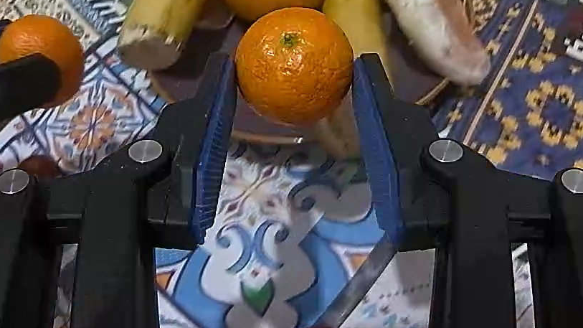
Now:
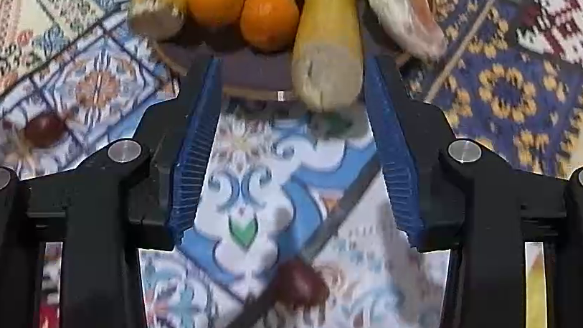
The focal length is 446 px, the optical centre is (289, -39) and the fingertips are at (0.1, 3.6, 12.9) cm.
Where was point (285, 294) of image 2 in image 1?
out of view
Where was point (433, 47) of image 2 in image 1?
[476, 71]
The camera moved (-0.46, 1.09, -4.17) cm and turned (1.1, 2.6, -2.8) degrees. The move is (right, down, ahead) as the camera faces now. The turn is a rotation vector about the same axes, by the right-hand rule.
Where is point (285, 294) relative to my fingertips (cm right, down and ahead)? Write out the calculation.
Same point in image 1: out of view, so can't triangulate
Depth ≈ 15.9 cm
Right of the camera ≈ -0.2 cm
Down from the camera ≈ 15.0 cm
From the fingertips = (right, down, depth) - fingertips = (-0.2, 15.0, 15.9) - (0.1, 3.6, 12.9) = (-0.3, 11.4, 3.0) cm
Would closing now pinch that exact spot? no
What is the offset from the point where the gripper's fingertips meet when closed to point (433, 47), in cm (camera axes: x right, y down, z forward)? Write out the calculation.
Same point in image 1: (476, 71)
Lens distortion: too large to triangulate
Depth ≈ 23.3 cm
Right of the camera ≈ 7.9 cm
Down from the camera ≈ 4.7 cm
From the fingertips = (right, down, depth) - fingertips = (7.9, 4.7, 23.3) - (0.1, 3.6, 12.9) = (7.8, 1.1, 10.4) cm
Would closing now pinch that exact spot? no
